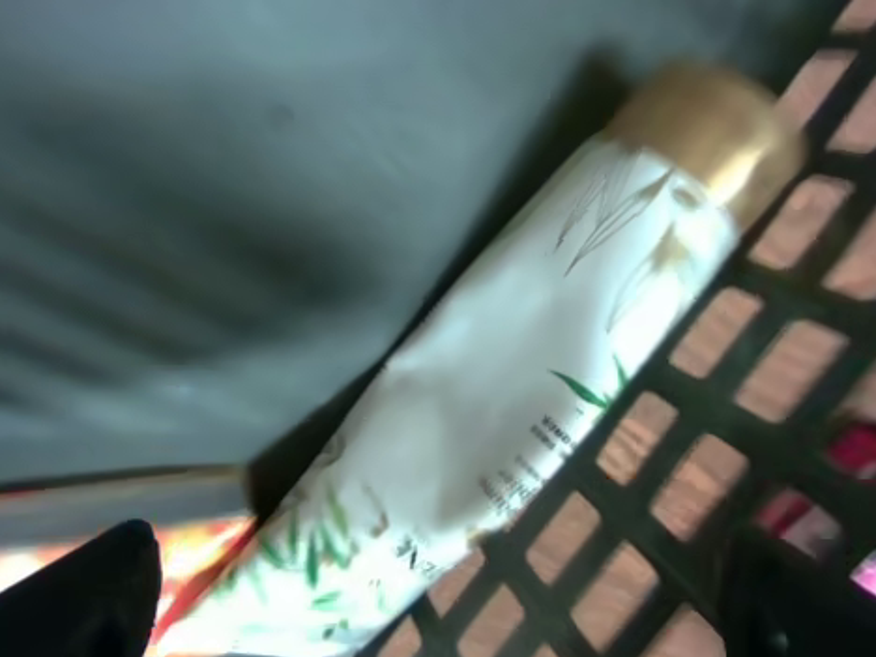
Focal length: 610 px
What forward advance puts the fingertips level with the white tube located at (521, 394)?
0.066 metres
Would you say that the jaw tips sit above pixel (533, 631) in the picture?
yes
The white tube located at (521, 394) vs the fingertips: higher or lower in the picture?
higher
